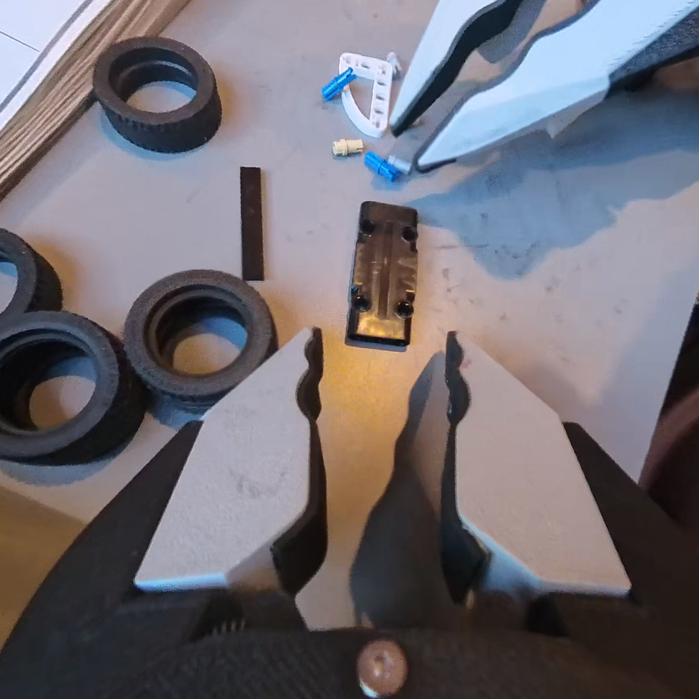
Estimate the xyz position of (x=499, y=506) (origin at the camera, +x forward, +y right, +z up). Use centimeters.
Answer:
(7.1, 2.7, -2.8)

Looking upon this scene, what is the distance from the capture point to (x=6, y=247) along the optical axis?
0.476 feet

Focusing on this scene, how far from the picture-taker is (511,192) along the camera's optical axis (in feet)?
0.615

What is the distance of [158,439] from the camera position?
143 mm

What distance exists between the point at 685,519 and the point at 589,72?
0.587 ft

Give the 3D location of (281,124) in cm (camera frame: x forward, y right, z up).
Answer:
(18.8, -2.7, 9.4)

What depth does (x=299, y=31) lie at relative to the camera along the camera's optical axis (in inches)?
8.08

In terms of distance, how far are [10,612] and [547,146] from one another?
0.869 ft

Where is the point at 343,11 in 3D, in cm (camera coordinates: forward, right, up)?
(21.2, -0.1, 15.9)

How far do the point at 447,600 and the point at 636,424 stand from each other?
0.100 m

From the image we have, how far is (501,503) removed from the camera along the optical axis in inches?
2.79

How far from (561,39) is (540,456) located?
0.422 feet

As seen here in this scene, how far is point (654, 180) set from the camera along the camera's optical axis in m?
0.197

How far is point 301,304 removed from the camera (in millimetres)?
162

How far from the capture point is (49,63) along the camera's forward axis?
6.48 inches

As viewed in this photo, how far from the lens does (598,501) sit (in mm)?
70

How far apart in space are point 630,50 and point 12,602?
240 mm
